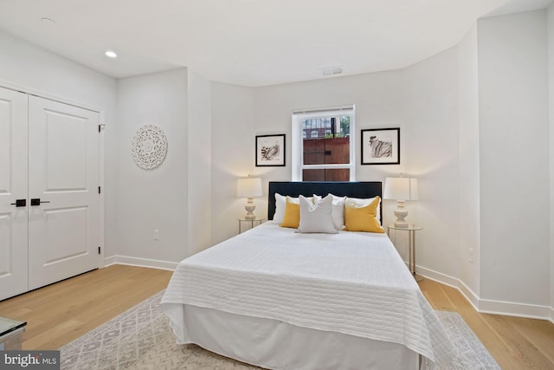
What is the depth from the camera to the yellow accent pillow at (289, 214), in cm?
313.7
